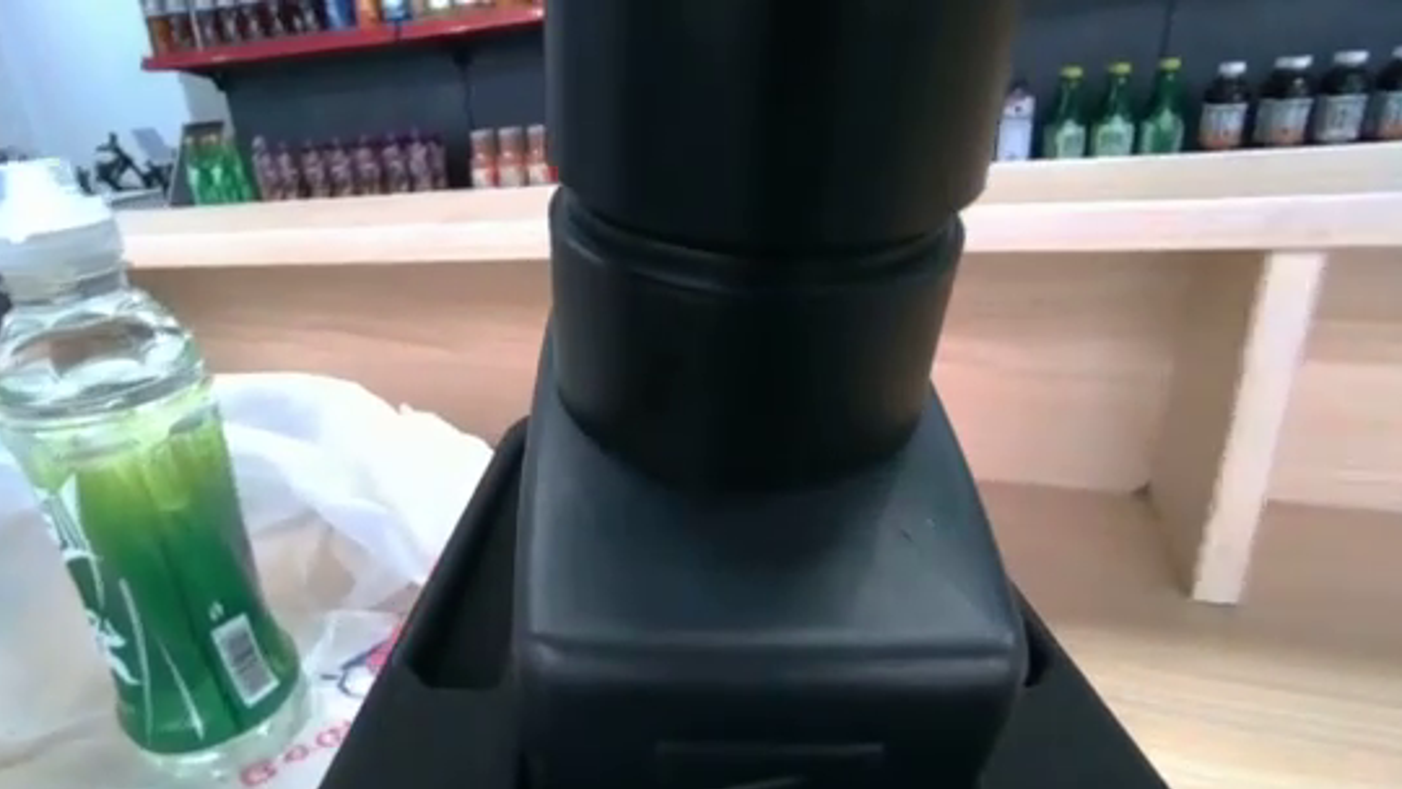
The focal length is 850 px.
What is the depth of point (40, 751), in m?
0.34
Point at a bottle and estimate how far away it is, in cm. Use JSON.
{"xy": [136, 561], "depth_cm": 28.8}
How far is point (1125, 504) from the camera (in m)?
0.45
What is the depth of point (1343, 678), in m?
0.32
